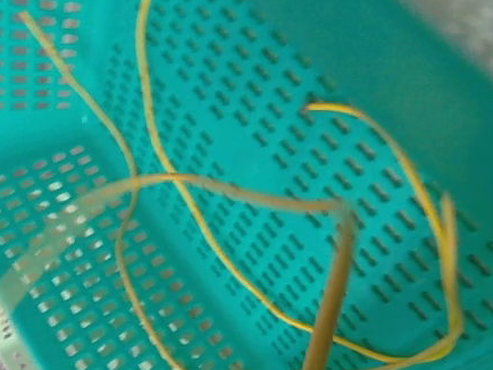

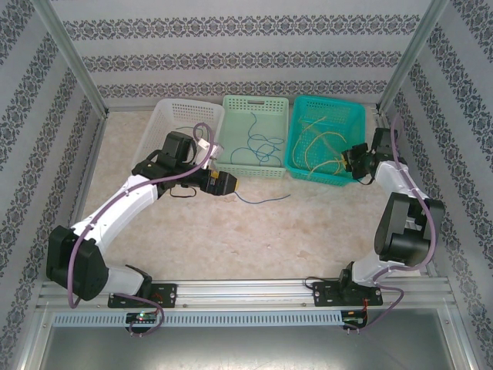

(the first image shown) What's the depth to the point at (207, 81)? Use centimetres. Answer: about 23.3 cm
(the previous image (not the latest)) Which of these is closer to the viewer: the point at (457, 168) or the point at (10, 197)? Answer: the point at (457, 168)
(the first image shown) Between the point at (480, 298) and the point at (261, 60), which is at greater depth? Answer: the point at (261, 60)
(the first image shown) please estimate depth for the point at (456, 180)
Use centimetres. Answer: about 14.9 cm
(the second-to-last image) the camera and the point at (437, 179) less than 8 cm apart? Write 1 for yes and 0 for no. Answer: 0
